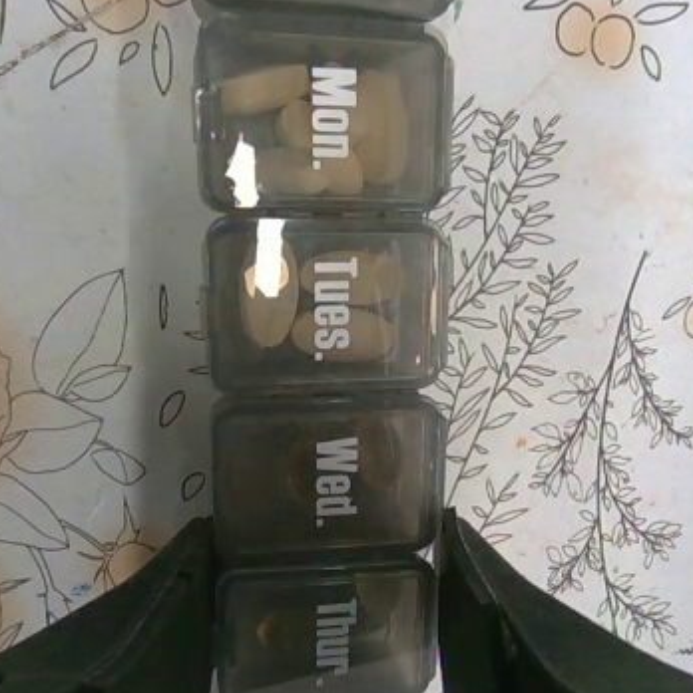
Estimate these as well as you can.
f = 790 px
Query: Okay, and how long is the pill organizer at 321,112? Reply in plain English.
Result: close to 1.6 inches
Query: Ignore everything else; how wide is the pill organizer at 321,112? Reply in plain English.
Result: I'd estimate 1.1 inches.
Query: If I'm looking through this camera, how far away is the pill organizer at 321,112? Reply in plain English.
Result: Looks like 4.6 inches.
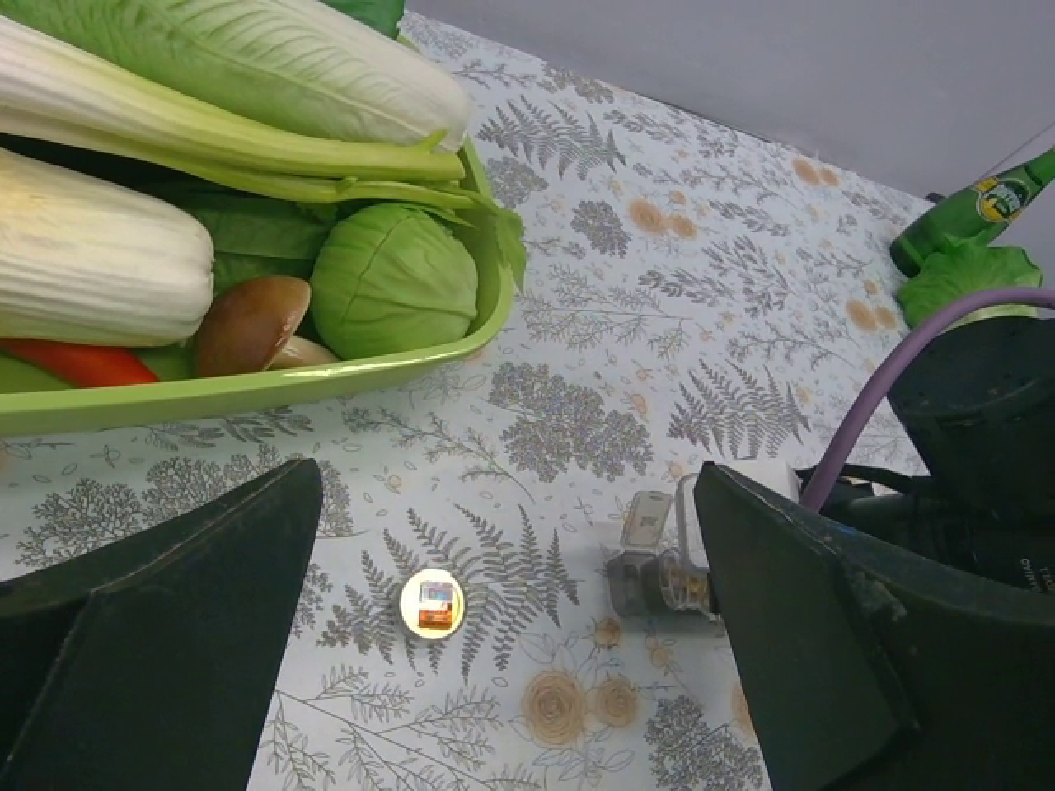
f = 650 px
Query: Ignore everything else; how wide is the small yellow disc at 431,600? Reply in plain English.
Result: I'd estimate 1.4 inches.
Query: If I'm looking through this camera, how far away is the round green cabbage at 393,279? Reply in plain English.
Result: Looks like 13.3 inches.
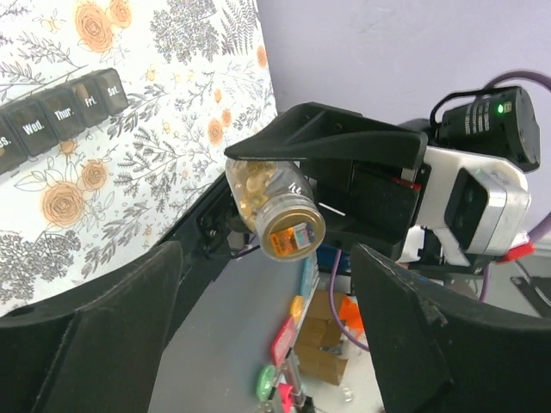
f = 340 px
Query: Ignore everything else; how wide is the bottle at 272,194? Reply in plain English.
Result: I'd estimate 1.9 inches.
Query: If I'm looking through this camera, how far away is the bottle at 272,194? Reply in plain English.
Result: Looks like 8.0 inches.
